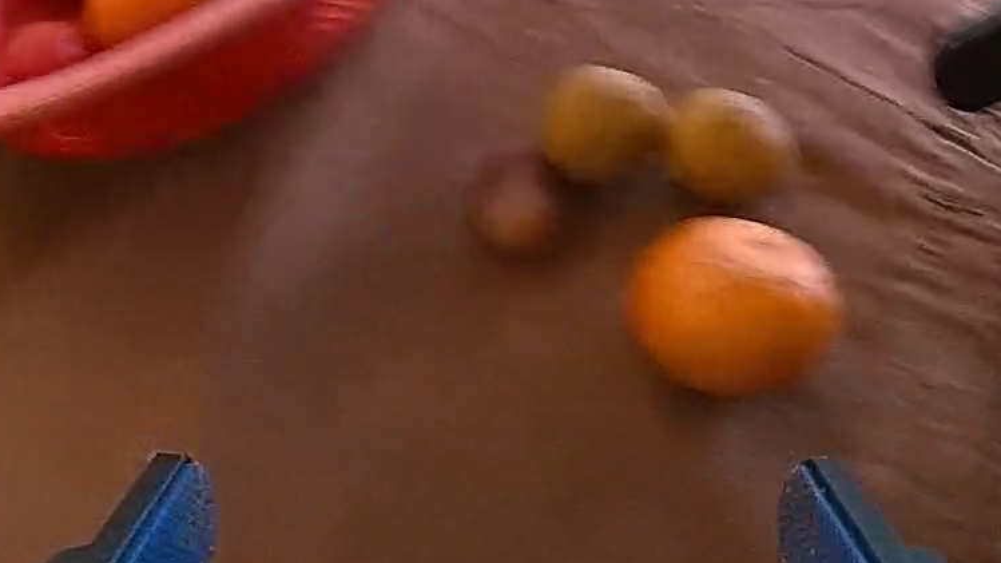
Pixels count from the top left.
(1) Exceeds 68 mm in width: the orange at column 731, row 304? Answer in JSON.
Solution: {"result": false}
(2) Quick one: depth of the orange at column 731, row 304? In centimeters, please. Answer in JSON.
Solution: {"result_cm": 13.7}
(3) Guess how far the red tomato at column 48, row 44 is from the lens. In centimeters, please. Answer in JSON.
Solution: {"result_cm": 20.6}
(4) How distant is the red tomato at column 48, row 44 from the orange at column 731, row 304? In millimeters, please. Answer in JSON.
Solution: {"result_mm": 194}
